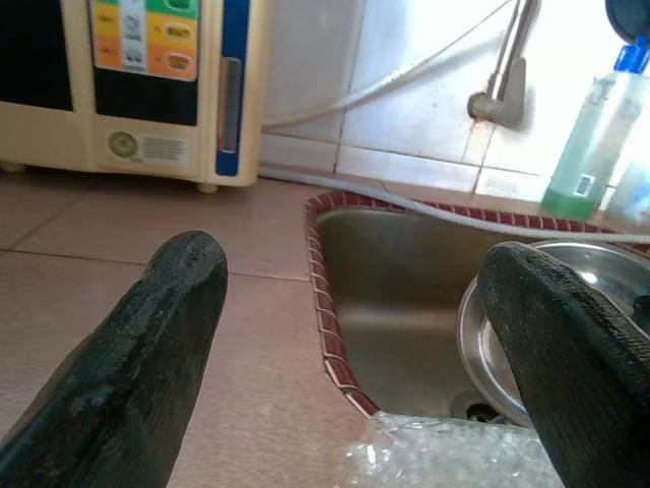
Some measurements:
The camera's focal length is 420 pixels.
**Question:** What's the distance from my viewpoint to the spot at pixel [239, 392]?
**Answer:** roughly 178 millimetres

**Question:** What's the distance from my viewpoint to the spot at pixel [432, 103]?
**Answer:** roughly 497 millimetres

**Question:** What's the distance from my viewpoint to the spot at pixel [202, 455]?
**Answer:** roughly 149 millimetres

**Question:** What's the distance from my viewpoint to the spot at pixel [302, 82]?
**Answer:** roughly 467 millimetres

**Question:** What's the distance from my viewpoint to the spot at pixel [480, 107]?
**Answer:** roughly 485 millimetres

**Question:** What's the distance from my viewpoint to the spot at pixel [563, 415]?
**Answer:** roughly 70 millimetres

